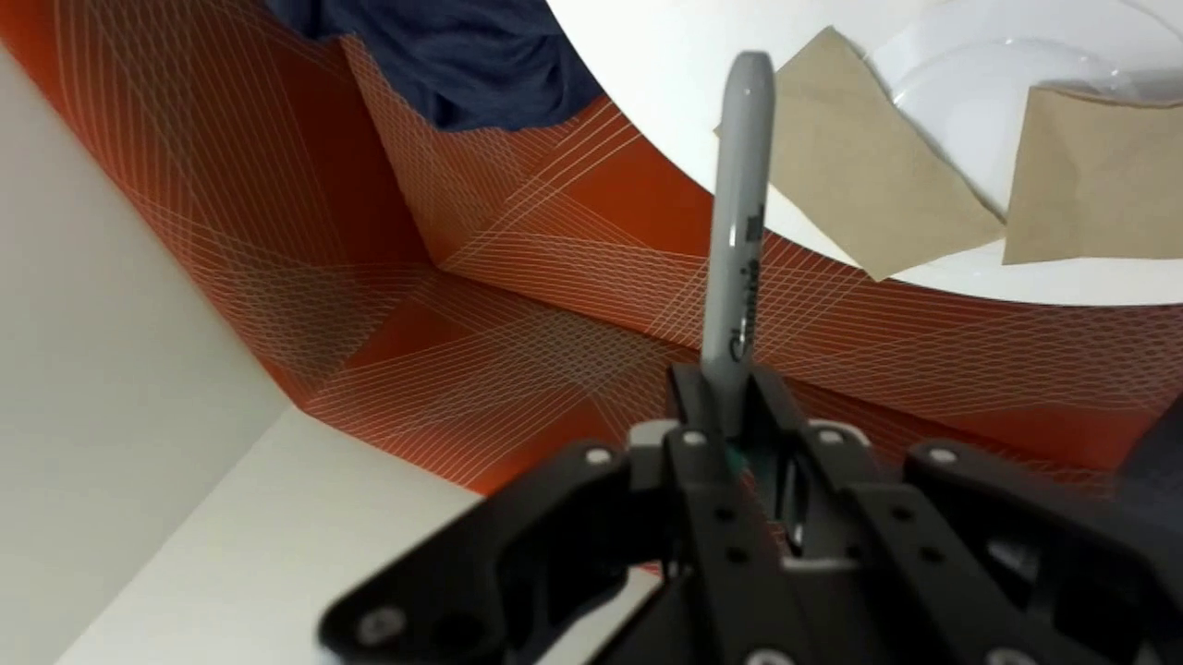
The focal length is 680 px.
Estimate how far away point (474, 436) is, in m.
1.10
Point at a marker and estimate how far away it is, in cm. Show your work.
Location: (739, 212)
Opposite edges: (710, 242), (762, 246)
Apparent size = √((762 − 710)² + (246 − 242)²) = 52 px
True size ≈ 1.1 cm
Distance from the camera = focal length × true size ÷ apparent size = 680 × 1.1 ÷ 52 = 14.4 cm
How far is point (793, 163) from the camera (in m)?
0.45
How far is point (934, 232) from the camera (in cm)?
43.0
